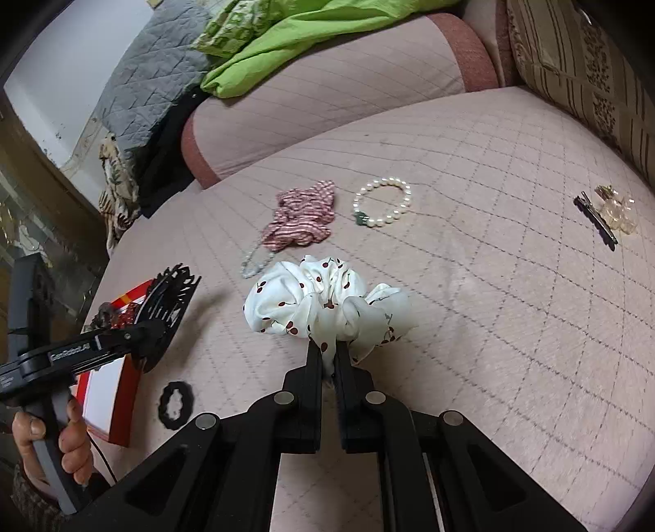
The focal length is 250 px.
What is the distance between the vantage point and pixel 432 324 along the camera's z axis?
0.157 m

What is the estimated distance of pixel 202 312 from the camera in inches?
10.99

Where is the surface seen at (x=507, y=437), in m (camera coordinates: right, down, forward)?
(0.103, 0.087, 0.092)

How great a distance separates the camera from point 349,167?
0.309m

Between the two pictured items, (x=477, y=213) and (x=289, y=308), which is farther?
(x=477, y=213)

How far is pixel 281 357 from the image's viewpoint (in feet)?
0.647

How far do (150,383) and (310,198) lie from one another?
30.1cm

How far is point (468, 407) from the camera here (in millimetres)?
115

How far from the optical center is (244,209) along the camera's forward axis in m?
0.374

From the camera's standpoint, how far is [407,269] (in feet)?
0.628

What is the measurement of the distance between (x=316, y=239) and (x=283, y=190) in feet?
0.474

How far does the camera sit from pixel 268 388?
185 millimetres

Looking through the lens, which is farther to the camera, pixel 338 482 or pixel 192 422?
pixel 338 482

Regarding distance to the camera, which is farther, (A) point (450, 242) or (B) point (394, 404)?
(A) point (450, 242)

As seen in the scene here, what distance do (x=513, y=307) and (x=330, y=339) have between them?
0.126 metres

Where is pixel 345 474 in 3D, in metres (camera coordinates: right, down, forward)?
(0.014, 0.120, 0.123)

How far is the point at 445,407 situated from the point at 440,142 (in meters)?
0.298

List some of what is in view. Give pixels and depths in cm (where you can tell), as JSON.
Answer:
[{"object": "white cherry-print scrunchie", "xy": [324, 303], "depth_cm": 12.4}, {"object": "hair clip", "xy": [598, 221]}]
